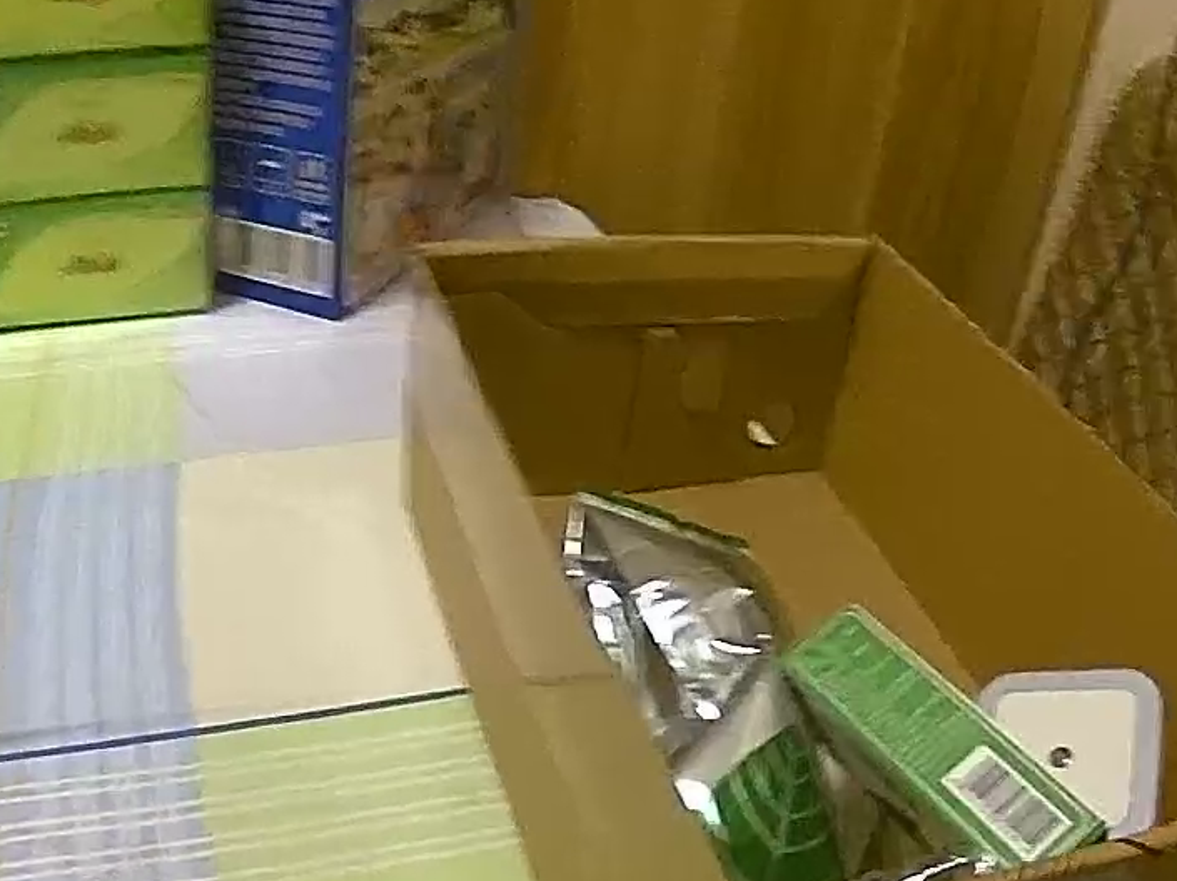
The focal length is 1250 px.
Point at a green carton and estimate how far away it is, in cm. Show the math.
Location: (937, 731)
Edges: (891, 803), (982, 707)
Span in the image = sqrt((982 - 891)^2 + (803 - 707)^2) = 132 px
True span: about 3.7 cm
Depth = focal length * true span / span in the image = 1250 * 3.7 / 132 = 35.0 cm
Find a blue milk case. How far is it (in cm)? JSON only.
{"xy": [369, 47], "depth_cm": 59.3}
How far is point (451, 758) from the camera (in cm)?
44.3
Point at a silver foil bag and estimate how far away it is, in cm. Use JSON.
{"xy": [670, 614], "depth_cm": 39.6}
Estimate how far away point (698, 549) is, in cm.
42.2
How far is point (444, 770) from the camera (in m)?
0.439
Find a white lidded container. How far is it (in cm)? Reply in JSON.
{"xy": [1070, 731], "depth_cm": 37.1}
